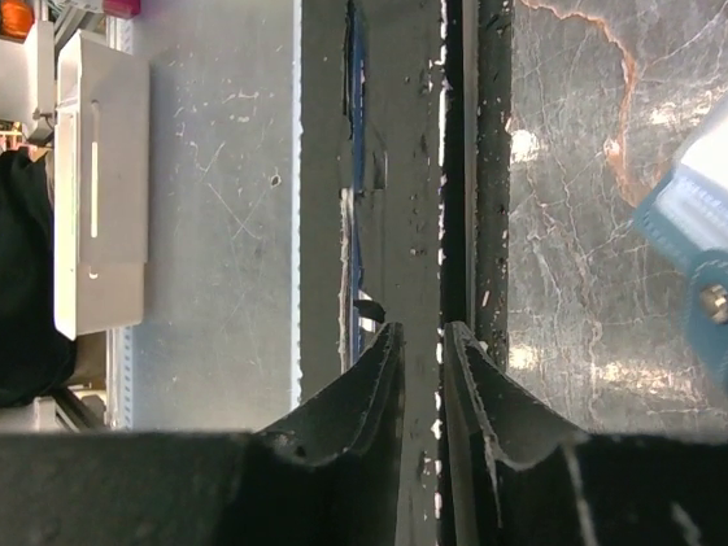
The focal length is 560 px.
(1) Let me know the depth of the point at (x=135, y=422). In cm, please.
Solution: Around 59.9 centimeters
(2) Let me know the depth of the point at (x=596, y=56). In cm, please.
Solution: Around 17.8 centimeters
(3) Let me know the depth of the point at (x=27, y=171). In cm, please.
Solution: Around 84.0 centimeters
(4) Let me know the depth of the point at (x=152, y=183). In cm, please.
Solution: Around 55.3 centimeters
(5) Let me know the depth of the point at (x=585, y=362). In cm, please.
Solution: Around 18.3 centimeters
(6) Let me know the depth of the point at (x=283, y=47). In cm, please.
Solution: Around 34.3 centimeters
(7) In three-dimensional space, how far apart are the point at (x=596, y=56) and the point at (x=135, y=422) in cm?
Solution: Around 56.7 centimeters
